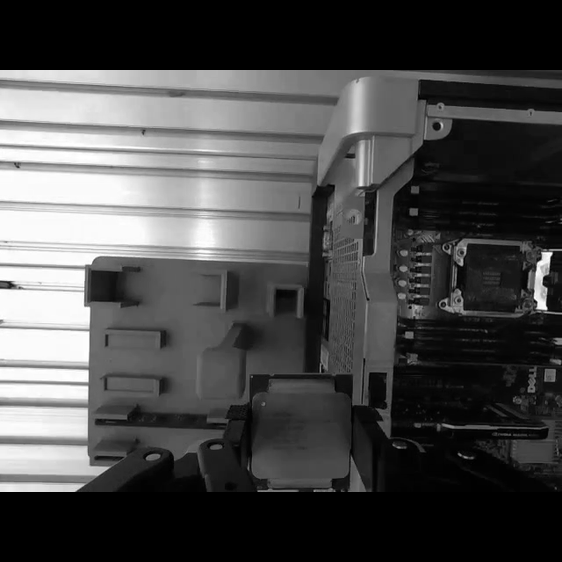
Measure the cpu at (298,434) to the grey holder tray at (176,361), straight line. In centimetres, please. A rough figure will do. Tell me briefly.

It's about 23 centimeters.

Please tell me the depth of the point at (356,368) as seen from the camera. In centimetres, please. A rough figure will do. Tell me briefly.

Estimated at 20 centimeters.

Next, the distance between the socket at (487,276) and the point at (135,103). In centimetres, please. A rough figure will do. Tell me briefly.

That's roughly 39 centimeters.

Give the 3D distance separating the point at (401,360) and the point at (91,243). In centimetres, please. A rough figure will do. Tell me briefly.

Estimated: 33 centimeters.

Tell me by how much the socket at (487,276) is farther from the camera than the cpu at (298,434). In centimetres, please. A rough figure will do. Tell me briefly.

Around 20 centimeters, I think.

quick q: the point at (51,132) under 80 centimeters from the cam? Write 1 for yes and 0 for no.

1

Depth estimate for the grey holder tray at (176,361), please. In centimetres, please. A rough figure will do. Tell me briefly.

Estimated at 35 centimeters.

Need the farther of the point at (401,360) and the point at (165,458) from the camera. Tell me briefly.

The point at (401,360) is deeper.

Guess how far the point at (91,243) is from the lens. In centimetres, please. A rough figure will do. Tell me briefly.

35 centimeters, roughly.

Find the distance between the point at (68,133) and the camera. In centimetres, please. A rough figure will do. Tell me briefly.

About 34 centimeters.

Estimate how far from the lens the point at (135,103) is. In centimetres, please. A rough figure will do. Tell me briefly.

The camera is 34 centimeters from the point at (135,103).

